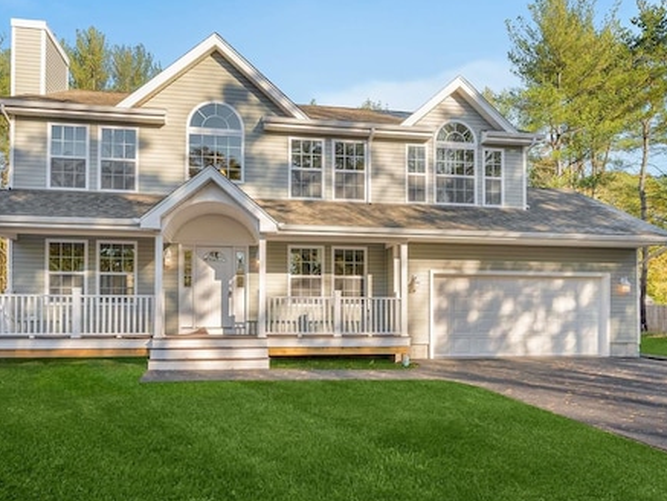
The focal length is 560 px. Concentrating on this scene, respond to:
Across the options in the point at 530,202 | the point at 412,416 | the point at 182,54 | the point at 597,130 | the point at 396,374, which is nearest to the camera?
the point at 412,416

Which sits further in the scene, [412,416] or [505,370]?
[505,370]

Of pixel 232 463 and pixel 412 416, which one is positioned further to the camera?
pixel 412 416

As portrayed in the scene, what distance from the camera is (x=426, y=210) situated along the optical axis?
47.8 ft

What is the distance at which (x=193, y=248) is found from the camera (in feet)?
43.0

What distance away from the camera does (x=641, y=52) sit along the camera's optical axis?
25.9 metres

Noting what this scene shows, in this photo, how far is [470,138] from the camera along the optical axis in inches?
604

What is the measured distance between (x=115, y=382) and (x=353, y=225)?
6.12m

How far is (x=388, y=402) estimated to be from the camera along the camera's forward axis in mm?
7868

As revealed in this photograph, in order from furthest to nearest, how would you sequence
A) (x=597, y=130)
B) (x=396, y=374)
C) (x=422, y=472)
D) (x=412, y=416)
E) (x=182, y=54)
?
(x=597, y=130) > (x=182, y=54) > (x=396, y=374) > (x=412, y=416) > (x=422, y=472)

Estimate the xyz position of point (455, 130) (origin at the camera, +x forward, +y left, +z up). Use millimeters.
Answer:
(15248, -3260, 3210)

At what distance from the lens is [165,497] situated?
14.2ft

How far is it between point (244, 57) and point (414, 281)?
22.6ft

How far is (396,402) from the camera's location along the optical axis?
788cm

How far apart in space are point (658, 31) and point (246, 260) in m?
22.7

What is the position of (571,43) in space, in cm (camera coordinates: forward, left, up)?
(2637, -1089, 948)

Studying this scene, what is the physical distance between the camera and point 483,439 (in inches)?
244

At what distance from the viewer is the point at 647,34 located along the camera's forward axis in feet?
83.6

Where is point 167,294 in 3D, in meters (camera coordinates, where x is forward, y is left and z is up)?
(12.93, 3.90, -1.02)

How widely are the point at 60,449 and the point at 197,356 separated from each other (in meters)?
5.49

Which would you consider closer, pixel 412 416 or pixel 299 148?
pixel 412 416

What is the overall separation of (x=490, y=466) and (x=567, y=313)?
10.7 metres

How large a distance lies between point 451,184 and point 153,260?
26.2 ft
